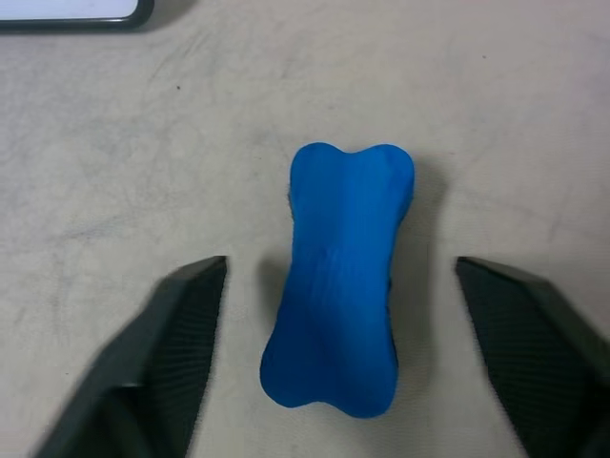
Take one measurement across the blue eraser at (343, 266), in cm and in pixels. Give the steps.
Real size: about 6.6 cm
Endpoints: (324, 401), (360, 152)
Size in pixels = sqrt((360 - 324)^2 + (401 - 152)^2) = 252 px
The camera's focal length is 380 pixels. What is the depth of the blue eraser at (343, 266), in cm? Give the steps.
Distance from the camera = focal length * real size / size in pixels = 380 * 6.6 / 252 = 10.0 cm
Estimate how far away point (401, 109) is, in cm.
12.3
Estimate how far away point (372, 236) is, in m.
0.100
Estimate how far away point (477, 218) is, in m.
0.112
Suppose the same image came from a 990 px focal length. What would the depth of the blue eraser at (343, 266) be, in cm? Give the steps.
Distance from the camera = focal length * real size / size in pixels = 990 * 6.6 / 252 = 25.9 cm
